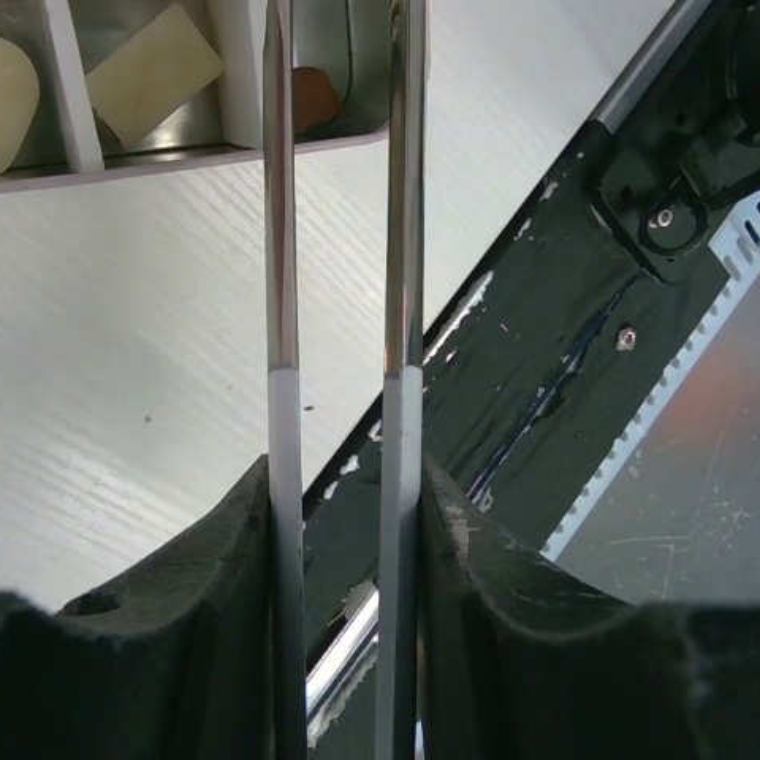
Distance from the claw tips to the metal tweezers at column 296, row 687 is estimated at 4.8 cm.
